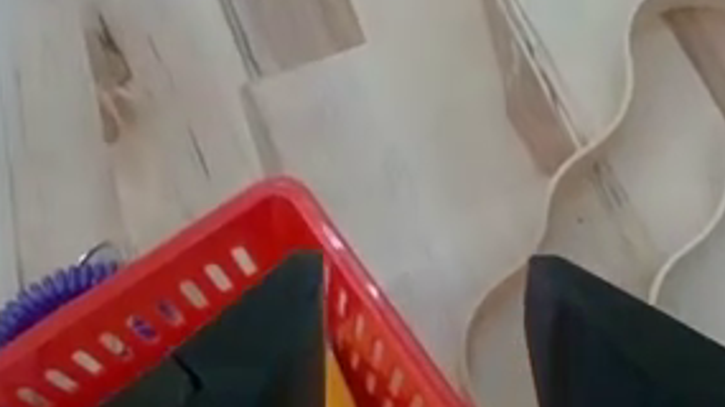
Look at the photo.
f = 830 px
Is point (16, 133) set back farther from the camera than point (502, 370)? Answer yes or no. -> yes
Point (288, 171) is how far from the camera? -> roughly 246 millimetres
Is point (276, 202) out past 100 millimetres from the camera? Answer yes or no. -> yes
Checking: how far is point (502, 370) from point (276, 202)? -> roughly 79 millimetres
